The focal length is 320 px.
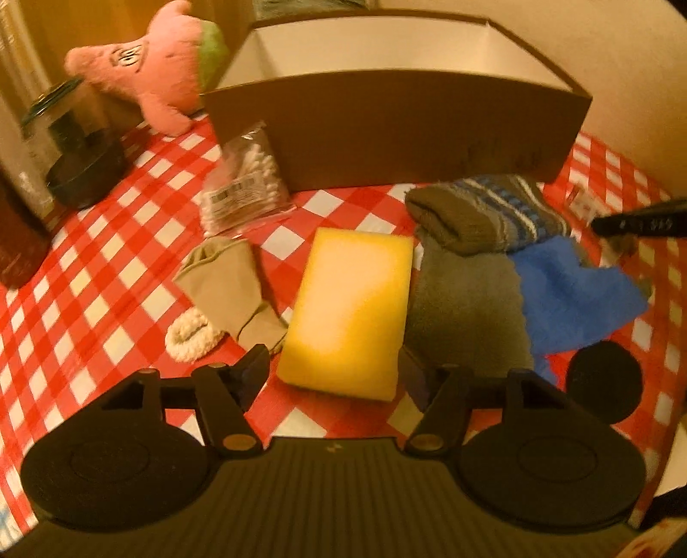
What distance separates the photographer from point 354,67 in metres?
0.392

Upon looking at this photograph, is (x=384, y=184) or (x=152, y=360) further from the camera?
(x=384, y=184)

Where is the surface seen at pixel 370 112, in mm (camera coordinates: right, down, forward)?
(28, -123, 221)

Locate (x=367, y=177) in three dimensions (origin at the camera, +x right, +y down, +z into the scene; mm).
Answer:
(30, -88, 283)

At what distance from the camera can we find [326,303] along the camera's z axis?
0.194 metres

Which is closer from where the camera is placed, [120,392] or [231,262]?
[120,392]

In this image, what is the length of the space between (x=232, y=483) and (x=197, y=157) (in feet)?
1.226

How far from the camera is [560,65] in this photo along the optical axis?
30.0 cm

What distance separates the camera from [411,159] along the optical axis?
264mm

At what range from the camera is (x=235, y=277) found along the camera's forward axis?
0.222 meters

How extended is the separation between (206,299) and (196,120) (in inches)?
12.42

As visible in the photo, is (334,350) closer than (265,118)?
Yes

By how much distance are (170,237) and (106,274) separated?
81 millimetres

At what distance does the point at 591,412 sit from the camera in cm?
15.9

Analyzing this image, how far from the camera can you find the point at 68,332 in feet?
0.757

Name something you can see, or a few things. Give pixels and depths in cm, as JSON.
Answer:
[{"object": "cream fuzzy scrunchie", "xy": [188, 335], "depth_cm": 22.1}, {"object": "yellow sponge", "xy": [350, 307], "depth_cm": 19.1}, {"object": "crumpled blue cloth", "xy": [570, 295], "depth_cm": 18.8}, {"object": "grey cloth", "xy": [469, 309], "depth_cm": 19.4}, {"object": "brown box", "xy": [394, 128], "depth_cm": 23.5}]

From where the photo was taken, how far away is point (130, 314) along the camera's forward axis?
0.786 ft

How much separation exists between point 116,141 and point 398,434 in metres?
0.444
